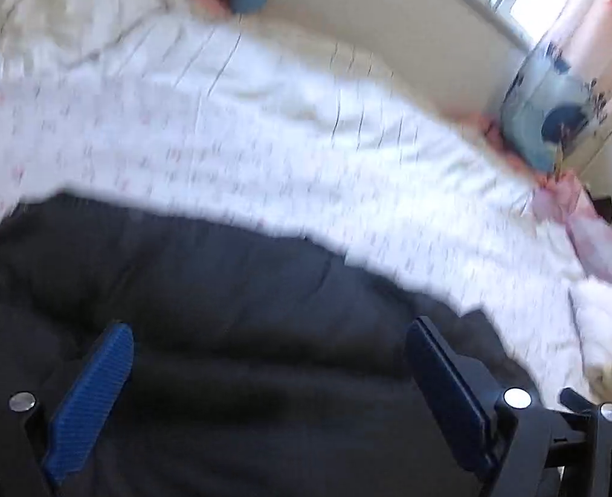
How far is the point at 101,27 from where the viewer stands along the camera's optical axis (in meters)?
0.460

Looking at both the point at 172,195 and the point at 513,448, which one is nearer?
the point at 513,448

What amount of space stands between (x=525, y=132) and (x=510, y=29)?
371 millimetres

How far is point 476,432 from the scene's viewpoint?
0.072 m

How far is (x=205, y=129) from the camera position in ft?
1.636

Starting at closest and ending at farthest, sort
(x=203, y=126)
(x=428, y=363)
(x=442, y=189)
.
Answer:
(x=428, y=363) → (x=203, y=126) → (x=442, y=189)

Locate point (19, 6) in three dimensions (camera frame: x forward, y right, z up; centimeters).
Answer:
(34.4, -42.6, 36.4)

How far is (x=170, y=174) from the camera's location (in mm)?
403

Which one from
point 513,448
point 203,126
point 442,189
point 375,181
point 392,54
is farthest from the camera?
point 392,54

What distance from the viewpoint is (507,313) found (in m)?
0.560

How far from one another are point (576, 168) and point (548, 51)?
70.4 cm

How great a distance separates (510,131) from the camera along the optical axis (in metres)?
1.146

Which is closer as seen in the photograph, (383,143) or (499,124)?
(383,143)

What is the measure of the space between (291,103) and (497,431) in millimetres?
667

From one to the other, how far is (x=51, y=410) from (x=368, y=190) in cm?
58.3

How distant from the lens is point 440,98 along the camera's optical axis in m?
1.163

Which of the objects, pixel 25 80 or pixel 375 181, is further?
pixel 375 181

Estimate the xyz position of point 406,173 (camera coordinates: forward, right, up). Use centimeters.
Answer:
(72.8, 20.7, 14.9)

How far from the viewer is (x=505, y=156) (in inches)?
46.10

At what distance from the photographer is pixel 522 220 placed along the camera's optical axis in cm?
89.5

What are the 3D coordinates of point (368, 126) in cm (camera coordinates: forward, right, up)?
(73.6, 13.3, 25.0)

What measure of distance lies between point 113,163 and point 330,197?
0.309m

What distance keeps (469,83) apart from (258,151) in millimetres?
979
